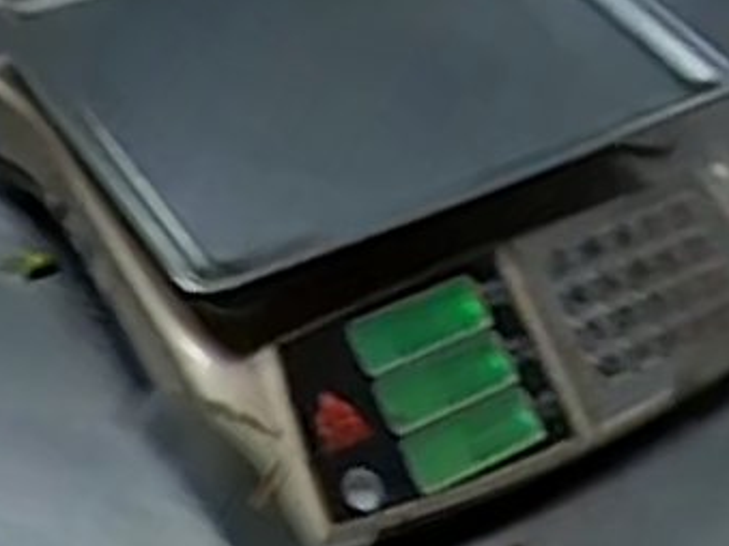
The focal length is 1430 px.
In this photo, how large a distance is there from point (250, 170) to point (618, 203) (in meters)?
0.196

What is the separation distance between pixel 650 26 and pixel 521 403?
21.8cm

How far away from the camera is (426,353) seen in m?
0.676

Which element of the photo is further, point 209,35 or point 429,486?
point 209,35

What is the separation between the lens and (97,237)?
0.682 meters

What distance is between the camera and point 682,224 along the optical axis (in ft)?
2.494

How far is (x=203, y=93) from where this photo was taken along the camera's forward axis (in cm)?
75.6

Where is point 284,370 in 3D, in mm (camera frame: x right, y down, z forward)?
(-35, 44, 634)

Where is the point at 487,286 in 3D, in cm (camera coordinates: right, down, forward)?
(5.9, 0.7, 69.3)

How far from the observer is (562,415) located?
0.694 metres

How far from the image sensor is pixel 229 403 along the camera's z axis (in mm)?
635

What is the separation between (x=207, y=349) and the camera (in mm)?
642

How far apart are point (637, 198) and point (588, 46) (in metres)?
0.094

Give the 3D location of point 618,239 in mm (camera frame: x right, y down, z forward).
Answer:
(130, -17, 739)

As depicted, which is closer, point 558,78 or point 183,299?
point 183,299

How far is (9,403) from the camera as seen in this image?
0.695 meters

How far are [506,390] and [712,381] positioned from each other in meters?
0.129

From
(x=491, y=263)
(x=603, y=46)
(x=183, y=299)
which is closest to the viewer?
(x=183, y=299)

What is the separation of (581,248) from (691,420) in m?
0.109

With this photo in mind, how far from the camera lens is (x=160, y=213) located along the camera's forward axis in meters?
0.629

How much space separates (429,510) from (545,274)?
0.457 ft

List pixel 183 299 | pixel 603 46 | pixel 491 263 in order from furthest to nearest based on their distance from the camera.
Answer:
1. pixel 603 46
2. pixel 491 263
3. pixel 183 299
